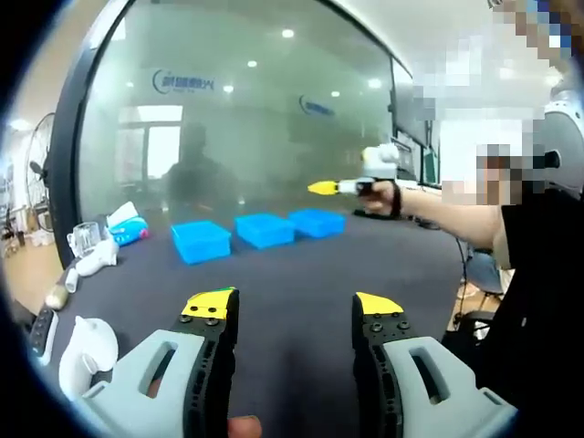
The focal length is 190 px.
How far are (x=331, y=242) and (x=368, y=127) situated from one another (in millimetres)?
952

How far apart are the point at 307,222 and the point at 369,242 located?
19.1 centimetres

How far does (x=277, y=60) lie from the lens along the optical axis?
2.191ft

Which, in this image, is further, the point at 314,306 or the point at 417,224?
the point at 417,224

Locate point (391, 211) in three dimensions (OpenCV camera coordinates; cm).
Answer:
(20.1, -0.3, 38.0)

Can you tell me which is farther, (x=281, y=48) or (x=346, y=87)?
(x=346, y=87)

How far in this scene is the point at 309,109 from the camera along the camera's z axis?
0.826 m

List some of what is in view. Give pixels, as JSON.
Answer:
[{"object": "glass mug", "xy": [82, 241]}, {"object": "teapot", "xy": [85, 345]}, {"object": "tissue pack", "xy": [126, 230]}]

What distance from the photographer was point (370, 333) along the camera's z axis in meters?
0.063

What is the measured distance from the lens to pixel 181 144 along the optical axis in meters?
0.536

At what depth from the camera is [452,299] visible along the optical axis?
0.223 meters

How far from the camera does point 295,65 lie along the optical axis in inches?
28.46

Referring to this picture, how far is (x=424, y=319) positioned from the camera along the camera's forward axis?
0.197 metres

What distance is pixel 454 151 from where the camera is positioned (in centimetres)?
154.2

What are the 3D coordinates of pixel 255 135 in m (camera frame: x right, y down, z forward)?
(-0.166, -0.299, 0.697)

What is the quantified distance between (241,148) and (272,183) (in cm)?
19.7

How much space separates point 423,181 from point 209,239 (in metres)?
1.627

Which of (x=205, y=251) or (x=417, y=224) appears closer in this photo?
(x=205, y=251)
